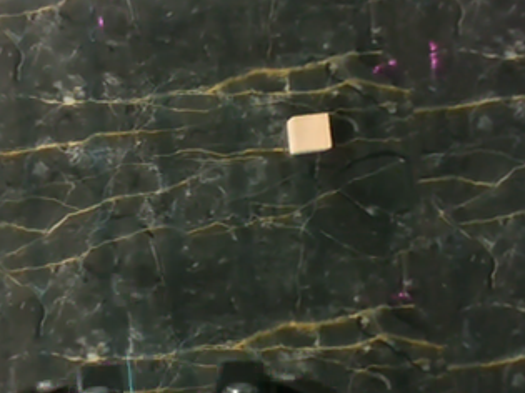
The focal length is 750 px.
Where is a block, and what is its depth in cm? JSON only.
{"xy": [312, 134], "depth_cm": 41.8}
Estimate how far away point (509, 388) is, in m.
0.423
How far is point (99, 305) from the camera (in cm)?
42.3
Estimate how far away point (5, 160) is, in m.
0.429
